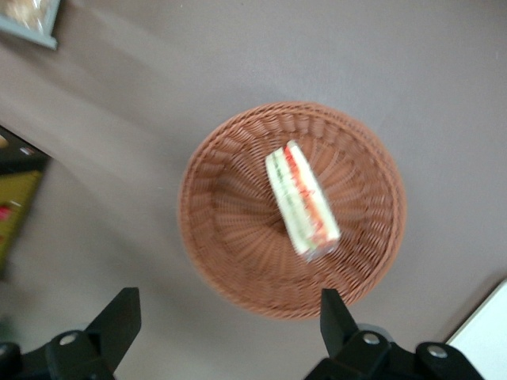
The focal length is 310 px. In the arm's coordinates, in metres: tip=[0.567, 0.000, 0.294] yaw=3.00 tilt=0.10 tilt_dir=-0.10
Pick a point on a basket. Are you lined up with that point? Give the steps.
Basket: at (230, 238)
Going straight down, the gripper lands at: (266, 197)
Error right in the picture: about -0.054 m
Error up in the picture: about -0.063 m
Picture right, in the arm's axes = (cos(yaw), sin(yaw)) = (cos(3.00), sin(3.00)) = (-0.990, 0.141)
Picture up, in the arm's axes = (-sin(yaw), cos(yaw)) = (-0.141, -0.990)
Move = error right * picture right + error up * picture up = -0.054 * (-0.990, 0.141) + (-0.063) * (-0.141, -0.990) = (0.062, 0.055) m
New position = tip + move = (0.567, 0.000) + (0.062, 0.055) = (0.629, 0.055) m
Distance to move = sqrt(0.062^2 + 0.055^2) = 0.083 m
Lined up (within 0.02 m)? 0.083 >= 0.02, so no
